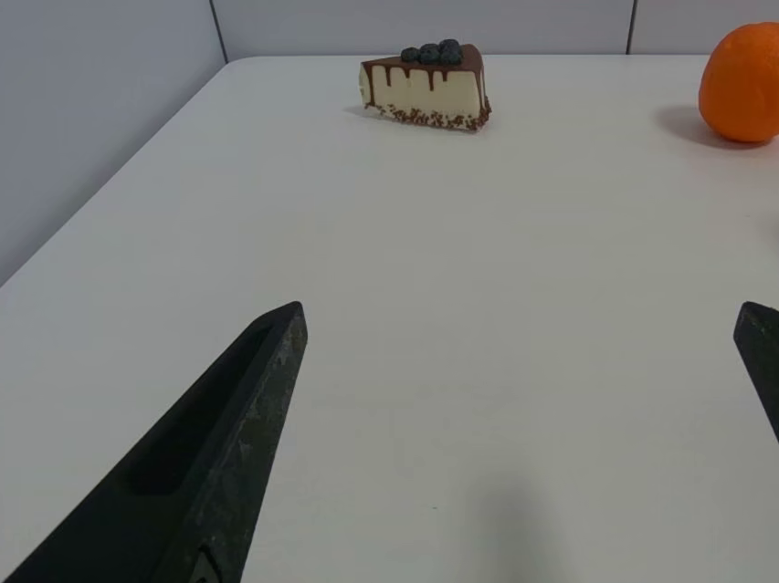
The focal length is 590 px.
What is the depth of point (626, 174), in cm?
38.1
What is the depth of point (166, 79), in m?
0.486
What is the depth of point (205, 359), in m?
0.255
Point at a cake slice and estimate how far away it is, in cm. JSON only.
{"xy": [421, 85], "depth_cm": 43.1}
